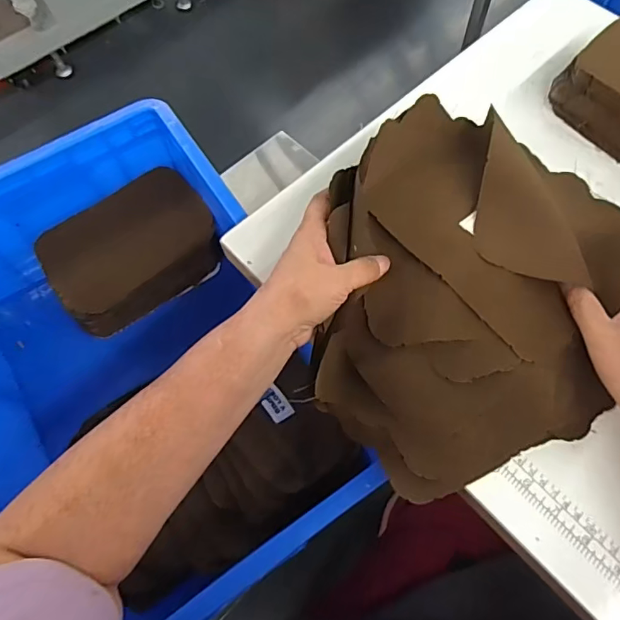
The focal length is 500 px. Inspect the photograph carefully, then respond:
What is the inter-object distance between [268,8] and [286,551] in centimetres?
188.7

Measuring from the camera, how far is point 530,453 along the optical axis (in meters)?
0.377

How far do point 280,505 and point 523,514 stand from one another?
26.2 cm

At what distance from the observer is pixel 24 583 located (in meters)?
0.301

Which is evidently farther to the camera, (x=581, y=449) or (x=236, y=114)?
(x=236, y=114)

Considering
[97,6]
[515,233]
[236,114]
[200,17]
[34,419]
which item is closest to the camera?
[515,233]

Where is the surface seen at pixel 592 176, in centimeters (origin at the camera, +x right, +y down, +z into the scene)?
(27.9, -13.3, 46.4)

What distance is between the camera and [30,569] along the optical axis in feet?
1.000

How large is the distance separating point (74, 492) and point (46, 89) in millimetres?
1607

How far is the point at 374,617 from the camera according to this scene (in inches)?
19.80

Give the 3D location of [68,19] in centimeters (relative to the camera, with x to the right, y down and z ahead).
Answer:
(-70.0, -85.1, 141.8)

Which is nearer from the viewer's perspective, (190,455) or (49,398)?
(190,455)

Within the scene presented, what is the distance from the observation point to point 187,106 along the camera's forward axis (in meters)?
1.825

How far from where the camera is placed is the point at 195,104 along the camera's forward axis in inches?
72.55

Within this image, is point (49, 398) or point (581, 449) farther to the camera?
point (49, 398)

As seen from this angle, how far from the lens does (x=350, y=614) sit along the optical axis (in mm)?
507

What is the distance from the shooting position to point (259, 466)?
0.554 metres

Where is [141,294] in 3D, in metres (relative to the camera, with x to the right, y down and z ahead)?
(-0.219, -0.024, 0.669)

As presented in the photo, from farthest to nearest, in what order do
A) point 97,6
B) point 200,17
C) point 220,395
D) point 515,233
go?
point 200,17
point 97,6
point 515,233
point 220,395

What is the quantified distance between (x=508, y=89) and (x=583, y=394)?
33.7 cm

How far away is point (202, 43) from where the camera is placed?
1.738 m

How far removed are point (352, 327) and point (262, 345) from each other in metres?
0.082

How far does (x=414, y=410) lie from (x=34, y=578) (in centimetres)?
25.6
